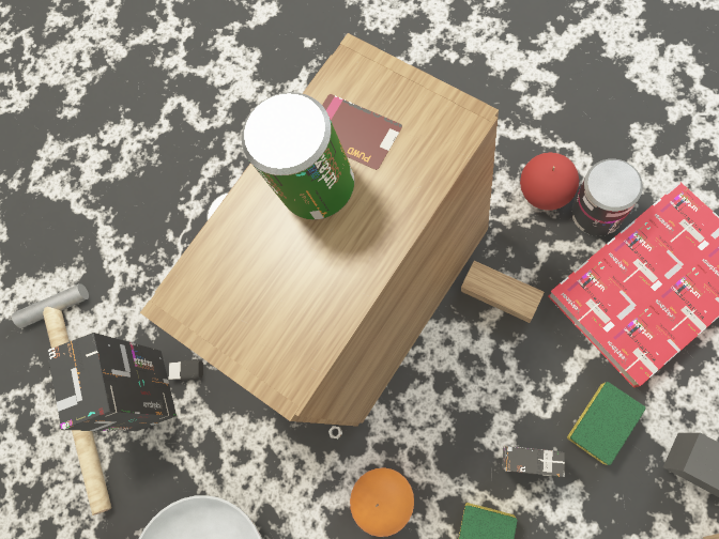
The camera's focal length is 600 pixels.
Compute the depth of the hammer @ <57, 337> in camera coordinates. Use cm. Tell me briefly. 93 centimeters or so.
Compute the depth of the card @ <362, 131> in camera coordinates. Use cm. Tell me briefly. 59 centimeters or so.
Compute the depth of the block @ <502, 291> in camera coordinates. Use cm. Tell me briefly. 82 centimeters or so.
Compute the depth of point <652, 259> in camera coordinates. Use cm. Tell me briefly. 80 centimeters or so.
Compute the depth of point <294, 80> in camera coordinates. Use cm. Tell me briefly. 101 centimeters or so.
